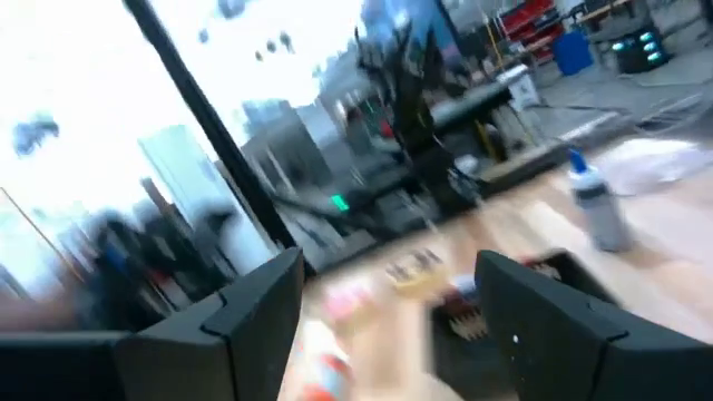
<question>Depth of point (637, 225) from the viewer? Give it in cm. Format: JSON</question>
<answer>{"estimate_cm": 42.5}</answer>
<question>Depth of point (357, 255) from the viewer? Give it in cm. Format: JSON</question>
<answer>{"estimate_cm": 81.2}</answer>
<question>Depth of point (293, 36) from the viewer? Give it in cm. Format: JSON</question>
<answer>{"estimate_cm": 337.2}</answer>
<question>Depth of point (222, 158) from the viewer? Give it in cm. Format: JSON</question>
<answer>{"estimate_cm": 76.6}</answer>
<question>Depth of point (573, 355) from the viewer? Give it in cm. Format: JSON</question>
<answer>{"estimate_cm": 6.5}</answer>
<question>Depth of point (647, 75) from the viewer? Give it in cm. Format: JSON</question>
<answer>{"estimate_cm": 393.7}</answer>
